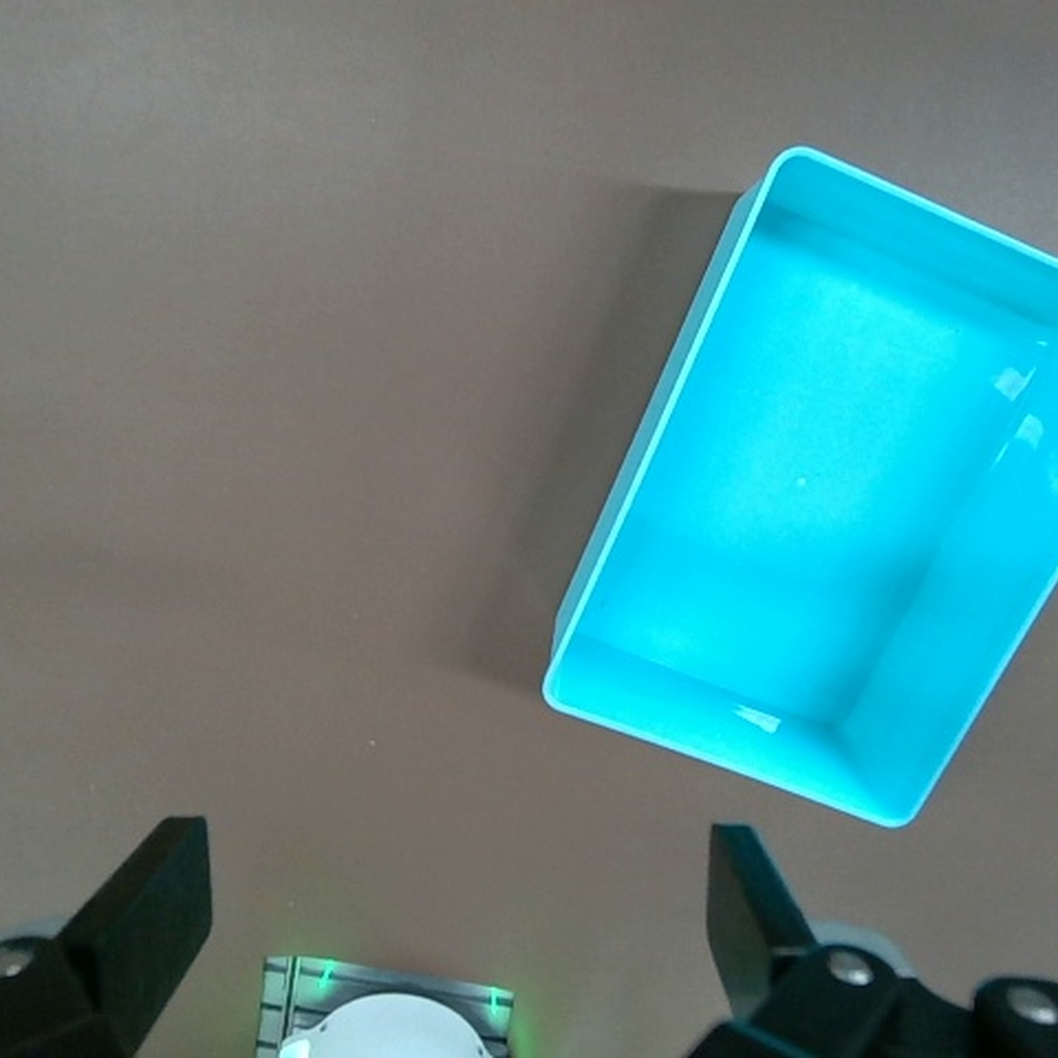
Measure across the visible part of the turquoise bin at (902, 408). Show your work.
Physical size ≈ 31.3 cm
Opposite edges: (743, 772), (987, 229)
Apparent size = √((987 - 743)² + (772 - 229)²) = 595 px
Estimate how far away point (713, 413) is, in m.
0.540
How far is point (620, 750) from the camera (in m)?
0.608
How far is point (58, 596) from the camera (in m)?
0.577
